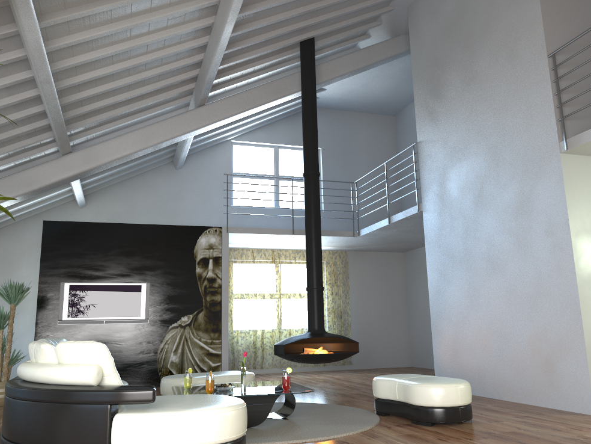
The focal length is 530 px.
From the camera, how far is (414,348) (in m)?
11.5

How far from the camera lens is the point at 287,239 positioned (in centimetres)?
996

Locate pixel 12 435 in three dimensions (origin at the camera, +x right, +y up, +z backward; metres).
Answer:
(-1.79, -1.35, -3.36)

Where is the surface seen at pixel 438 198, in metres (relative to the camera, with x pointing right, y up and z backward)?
(1.99, 0.32, -7.41)

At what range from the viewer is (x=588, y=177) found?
5.42m

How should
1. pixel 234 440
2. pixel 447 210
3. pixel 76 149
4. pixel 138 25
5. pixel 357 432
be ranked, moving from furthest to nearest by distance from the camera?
1. pixel 76 149
2. pixel 447 210
3. pixel 138 25
4. pixel 357 432
5. pixel 234 440

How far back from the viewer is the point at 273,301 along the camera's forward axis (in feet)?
50.9

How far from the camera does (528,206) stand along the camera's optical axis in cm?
575

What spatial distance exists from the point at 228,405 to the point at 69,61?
3965 mm

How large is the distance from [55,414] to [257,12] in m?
5.05

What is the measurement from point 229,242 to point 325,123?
3824 millimetres

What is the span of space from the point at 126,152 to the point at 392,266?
6.72m

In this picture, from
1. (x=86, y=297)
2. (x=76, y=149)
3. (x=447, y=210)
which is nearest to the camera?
(x=447, y=210)

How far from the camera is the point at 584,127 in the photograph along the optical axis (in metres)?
5.54

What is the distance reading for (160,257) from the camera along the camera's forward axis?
878 cm

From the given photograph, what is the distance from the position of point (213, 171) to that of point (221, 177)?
0.20 m

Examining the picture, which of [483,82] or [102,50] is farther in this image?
[483,82]

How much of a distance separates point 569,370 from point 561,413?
409mm

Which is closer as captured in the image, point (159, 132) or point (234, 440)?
point (234, 440)

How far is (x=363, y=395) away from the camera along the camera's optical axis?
6.73 m

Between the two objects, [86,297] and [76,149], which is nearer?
[76,149]

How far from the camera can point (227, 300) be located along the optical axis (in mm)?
8980

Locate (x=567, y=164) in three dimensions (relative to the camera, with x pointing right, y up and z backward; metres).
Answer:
(2.73, 0.58, -5.37)
